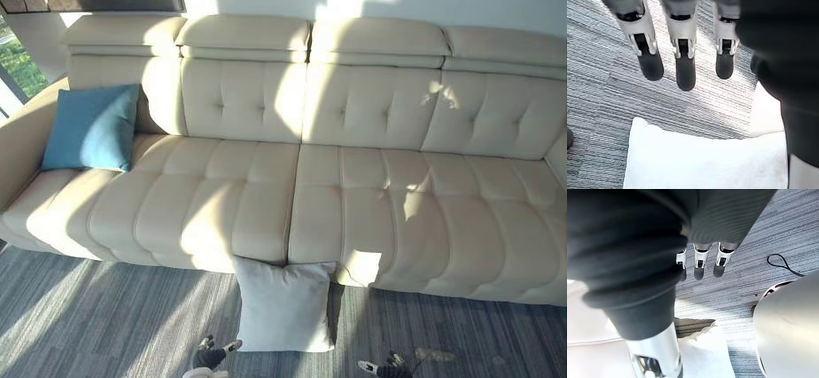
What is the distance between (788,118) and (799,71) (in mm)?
15

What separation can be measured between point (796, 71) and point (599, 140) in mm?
546

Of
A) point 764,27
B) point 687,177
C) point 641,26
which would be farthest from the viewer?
point 687,177

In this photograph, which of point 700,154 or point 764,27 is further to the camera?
point 700,154

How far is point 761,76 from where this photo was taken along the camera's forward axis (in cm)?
6.5

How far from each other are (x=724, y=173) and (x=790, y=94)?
0.381 meters

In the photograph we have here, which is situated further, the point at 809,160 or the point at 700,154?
the point at 700,154

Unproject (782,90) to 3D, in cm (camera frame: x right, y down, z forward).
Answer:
(2.3, -0.1, 6.0)

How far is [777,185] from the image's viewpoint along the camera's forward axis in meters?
0.378

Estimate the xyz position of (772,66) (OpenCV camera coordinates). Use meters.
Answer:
(0.020, -0.007, 0.060)

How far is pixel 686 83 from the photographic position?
0.192 m

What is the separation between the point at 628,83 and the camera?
0.605 meters

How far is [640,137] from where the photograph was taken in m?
0.538

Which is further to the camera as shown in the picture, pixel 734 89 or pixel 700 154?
pixel 734 89

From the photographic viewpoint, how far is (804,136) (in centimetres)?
6.1

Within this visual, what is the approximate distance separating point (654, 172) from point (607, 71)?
26.4 centimetres

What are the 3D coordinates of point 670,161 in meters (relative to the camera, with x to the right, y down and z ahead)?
(-0.045, 0.131, 0.465)

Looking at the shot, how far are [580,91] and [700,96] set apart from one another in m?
0.289

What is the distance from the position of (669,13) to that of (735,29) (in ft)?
0.264

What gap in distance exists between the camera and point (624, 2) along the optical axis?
10.8 centimetres

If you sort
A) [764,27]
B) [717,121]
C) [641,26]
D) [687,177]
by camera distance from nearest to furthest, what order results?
[764,27]
[641,26]
[687,177]
[717,121]

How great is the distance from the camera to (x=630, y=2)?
4.36 inches

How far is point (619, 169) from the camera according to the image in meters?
0.544
